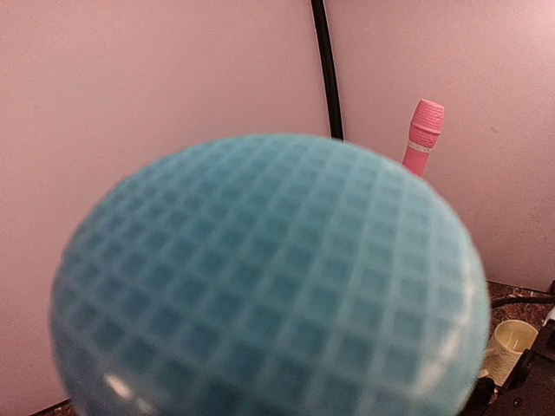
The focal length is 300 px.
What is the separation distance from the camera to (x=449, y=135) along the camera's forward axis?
2.267 feet

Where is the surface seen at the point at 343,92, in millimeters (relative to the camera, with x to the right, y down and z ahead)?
(241, -382, 902)

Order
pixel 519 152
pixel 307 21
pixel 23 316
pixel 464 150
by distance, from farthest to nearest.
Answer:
pixel 307 21, pixel 464 150, pixel 519 152, pixel 23 316

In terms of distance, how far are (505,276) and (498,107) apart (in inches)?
18.46

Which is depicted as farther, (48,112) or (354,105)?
(354,105)

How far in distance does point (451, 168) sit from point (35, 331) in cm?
106.5

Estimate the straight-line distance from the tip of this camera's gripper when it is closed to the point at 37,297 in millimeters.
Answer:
566

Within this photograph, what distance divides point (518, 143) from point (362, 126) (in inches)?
19.08

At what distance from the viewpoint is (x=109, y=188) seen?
513 mm

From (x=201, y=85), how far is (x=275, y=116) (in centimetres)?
23.3

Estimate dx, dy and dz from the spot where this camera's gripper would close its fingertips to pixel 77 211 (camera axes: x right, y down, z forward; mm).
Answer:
(-360, -51, 382)

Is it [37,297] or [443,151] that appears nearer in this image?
[37,297]

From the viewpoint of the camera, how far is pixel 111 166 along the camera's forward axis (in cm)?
51.0

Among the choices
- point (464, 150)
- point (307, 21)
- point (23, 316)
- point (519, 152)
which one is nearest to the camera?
point (23, 316)

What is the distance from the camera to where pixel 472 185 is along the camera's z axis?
0.680 m

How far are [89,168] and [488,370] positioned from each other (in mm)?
809

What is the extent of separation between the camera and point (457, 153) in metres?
0.689

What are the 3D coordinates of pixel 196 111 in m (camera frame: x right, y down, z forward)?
(-0.161, -0.215, 0.616)

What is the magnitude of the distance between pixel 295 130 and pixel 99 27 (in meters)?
0.581

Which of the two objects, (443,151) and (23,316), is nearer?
(23,316)

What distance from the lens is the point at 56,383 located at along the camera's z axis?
44.3 cm

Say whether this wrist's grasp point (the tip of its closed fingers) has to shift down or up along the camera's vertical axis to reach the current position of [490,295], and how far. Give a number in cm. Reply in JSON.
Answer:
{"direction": "down", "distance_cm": 16.1}

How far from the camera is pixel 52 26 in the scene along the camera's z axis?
367 millimetres

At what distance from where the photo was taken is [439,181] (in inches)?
29.73

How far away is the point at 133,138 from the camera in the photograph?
20.96 inches

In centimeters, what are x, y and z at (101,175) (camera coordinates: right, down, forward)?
(-31.9, -6.4, 49.8)

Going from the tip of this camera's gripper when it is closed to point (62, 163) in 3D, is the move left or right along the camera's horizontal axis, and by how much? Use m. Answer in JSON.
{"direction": "left", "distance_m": 0.378}
